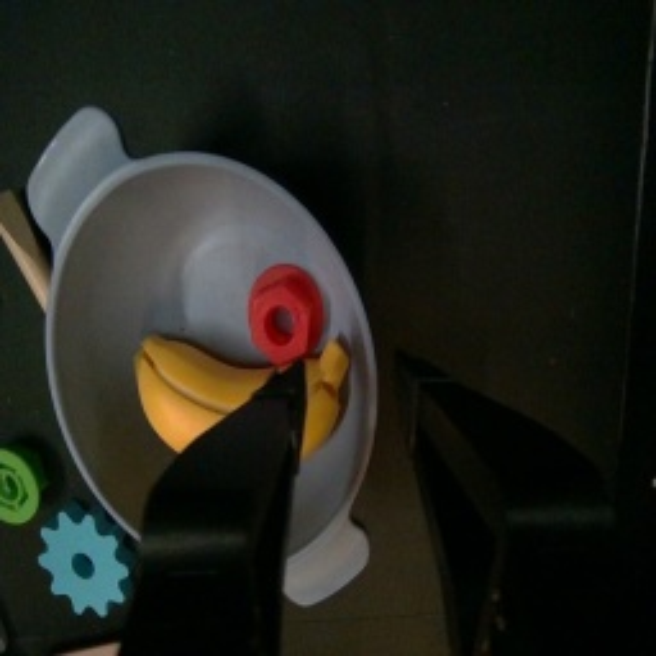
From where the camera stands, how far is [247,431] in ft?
0.307

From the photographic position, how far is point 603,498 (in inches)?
2.81

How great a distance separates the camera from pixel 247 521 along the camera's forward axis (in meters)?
0.071

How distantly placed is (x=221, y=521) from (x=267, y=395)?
0.042 m

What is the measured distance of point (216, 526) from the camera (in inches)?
2.78

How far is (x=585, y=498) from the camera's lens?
71 mm

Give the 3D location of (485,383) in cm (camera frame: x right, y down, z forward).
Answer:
(7.3, 2.0, 18.8)

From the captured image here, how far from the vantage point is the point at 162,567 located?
0.071 meters

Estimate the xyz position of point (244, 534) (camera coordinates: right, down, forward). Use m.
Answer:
(-0.015, 0.027, 0.071)

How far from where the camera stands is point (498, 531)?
7.3cm

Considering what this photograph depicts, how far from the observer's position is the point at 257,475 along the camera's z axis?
0.260ft

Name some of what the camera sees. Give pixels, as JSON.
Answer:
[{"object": "bowl", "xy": [219, 298]}]

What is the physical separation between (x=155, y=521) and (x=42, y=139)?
17.5 centimetres
